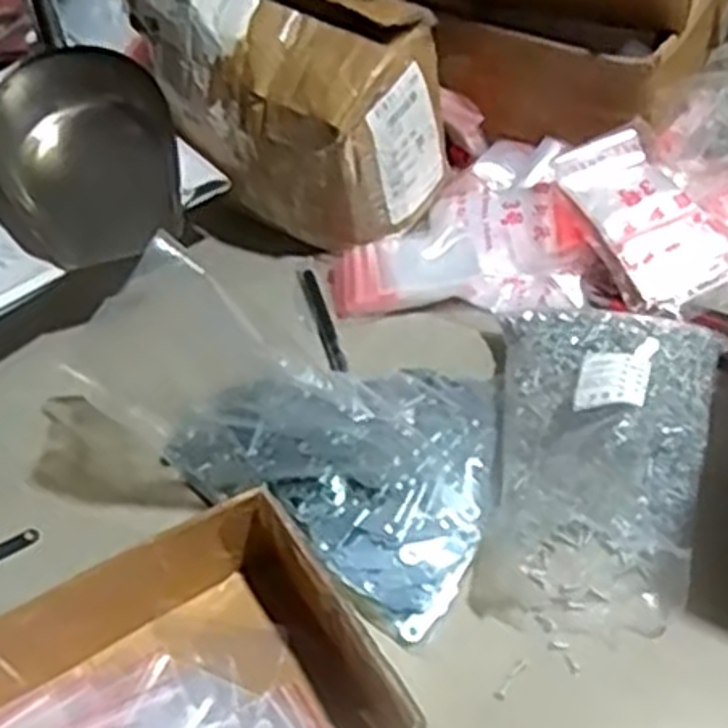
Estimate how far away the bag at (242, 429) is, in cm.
66.1
